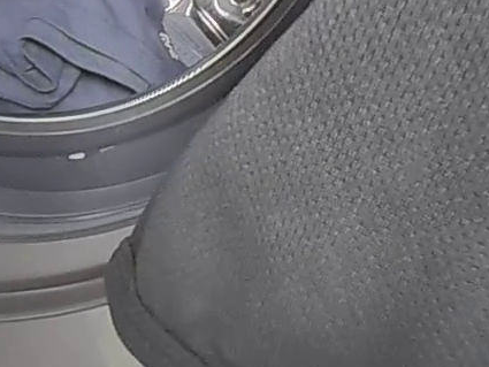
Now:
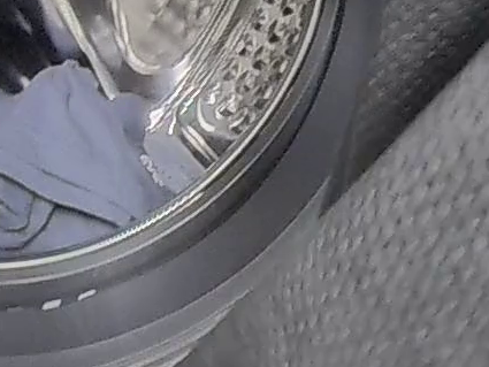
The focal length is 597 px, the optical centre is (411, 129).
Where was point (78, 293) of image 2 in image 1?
[100, 148]
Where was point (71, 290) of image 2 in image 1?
[94, 144]
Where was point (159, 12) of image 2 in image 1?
out of view
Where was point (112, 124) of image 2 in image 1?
[135, 3]
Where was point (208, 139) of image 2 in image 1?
[221, 22]
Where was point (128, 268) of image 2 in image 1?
[143, 128]
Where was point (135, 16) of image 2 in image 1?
out of view
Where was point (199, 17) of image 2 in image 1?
out of view
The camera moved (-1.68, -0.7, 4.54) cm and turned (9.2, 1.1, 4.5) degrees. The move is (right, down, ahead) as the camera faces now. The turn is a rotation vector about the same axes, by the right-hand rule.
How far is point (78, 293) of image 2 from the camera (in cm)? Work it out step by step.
Same point in image 1: (100, 148)
Lens distortion: too large to triangulate
Depth ≈ 29.1 cm
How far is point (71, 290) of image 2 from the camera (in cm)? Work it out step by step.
Same point in image 1: (94, 144)
Lens distortion: too large to triangulate
Depth ≈ 29.2 cm
